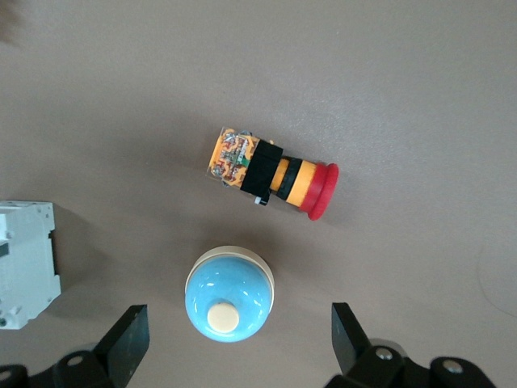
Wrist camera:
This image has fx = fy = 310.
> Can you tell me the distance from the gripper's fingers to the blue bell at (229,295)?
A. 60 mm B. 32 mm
B
